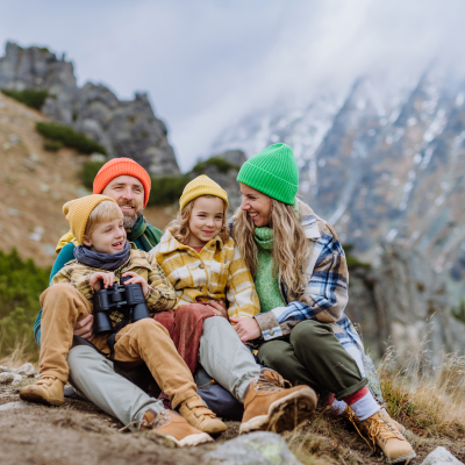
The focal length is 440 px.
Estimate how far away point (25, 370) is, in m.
4.59
